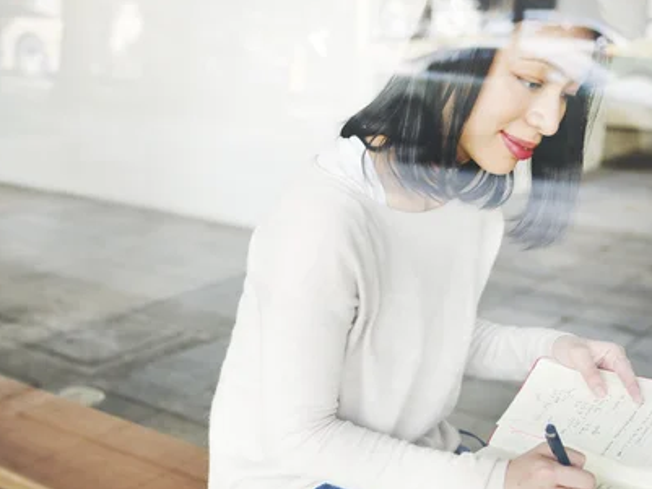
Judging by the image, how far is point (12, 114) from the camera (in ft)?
9.06

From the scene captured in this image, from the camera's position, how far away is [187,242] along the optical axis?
187 centimetres

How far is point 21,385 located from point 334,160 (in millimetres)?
1475

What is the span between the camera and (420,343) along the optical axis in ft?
4.09

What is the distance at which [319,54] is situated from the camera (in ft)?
4.98

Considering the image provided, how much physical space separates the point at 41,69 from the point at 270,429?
1860 mm

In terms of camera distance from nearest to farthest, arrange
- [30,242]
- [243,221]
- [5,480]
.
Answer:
[243,221] < [5,480] < [30,242]

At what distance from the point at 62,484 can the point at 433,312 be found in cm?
104

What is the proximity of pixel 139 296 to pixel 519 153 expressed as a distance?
1.46 m

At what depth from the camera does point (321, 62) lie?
59.4 inches

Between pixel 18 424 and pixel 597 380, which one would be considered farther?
pixel 18 424

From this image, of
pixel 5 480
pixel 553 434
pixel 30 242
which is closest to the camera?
pixel 553 434

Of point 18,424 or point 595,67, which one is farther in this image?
point 18,424

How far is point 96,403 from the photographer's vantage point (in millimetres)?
2261

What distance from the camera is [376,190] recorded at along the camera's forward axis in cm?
119

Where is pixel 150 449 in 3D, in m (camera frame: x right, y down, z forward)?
(-0.36, 0.42, 1.90)

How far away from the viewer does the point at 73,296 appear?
2.76 metres

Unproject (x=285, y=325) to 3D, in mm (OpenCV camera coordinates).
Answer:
(-50, 99, 1138)

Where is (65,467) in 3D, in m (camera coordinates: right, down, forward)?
(-0.55, 0.47, 1.95)

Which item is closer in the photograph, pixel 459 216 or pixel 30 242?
pixel 459 216

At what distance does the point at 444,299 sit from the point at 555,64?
0.33 metres

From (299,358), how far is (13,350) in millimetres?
1766

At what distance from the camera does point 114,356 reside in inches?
96.9
